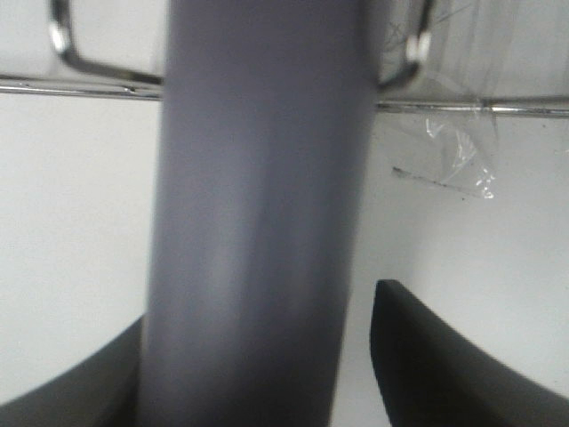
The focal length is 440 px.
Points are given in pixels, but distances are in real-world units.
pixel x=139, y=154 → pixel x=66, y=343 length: 9.3 cm
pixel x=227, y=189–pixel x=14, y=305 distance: 17.2 cm
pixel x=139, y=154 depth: 16.3 cm
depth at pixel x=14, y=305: 19.0 cm
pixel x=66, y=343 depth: 19.2 cm
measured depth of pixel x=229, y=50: 6.4 cm
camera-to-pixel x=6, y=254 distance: 18.3 cm
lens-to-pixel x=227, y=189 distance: 6.3 cm
